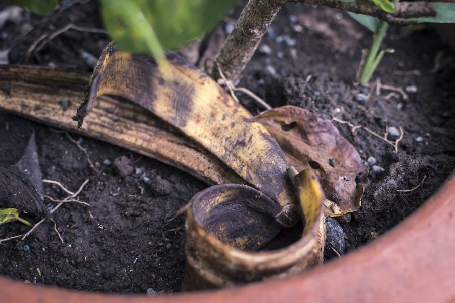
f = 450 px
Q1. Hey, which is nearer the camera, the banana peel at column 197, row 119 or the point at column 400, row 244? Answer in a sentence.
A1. Of the banana peel at column 197, row 119 and the point at column 400, row 244, the lower depth value goes to the point at column 400, row 244.

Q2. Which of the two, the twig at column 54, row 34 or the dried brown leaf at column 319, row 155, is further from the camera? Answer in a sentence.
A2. Looking at the twig at column 54, row 34 and the dried brown leaf at column 319, row 155, the one further back is the twig.

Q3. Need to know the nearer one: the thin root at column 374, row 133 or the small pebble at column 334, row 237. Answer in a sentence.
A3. When the thin root at column 374, row 133 and the small pebble at column 334, row 237 are compared by distance to the camera, the closer is the small pebble.

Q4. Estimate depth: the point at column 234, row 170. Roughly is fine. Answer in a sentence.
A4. The camera sees the point at column 234, row 170 at a depth of 21cm.

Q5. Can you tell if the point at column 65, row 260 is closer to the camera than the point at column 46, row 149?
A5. yes

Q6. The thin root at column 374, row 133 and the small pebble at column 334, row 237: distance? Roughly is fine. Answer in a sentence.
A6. The 3D distance between the thin root at column 374, row 133 and the small pebble at column 334, row 237 comes to 7cm.

